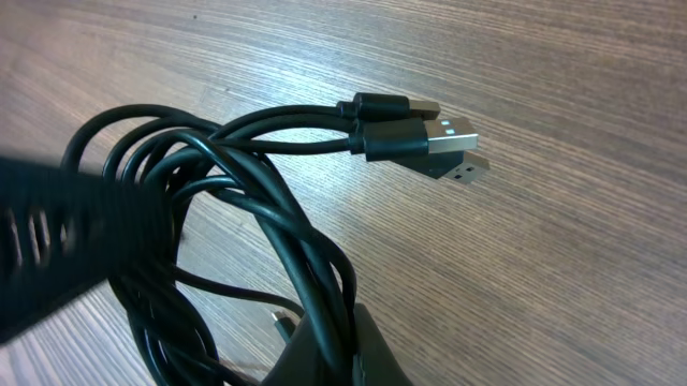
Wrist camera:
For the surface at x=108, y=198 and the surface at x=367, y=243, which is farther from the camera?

The surface at x=367, y=243 is more distant.

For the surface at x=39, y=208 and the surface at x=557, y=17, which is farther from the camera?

The surface at x=557, y=17 is more distant.

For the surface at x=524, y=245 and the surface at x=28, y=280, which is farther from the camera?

The surface at x=524, y=245 is more distant.

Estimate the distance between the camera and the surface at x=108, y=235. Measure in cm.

The camera is 8.3cm from the surface at x=108, y=235.

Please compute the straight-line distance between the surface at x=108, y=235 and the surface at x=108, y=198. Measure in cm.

It's about 0.9cm.

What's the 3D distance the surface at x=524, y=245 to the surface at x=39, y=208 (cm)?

20.9cm

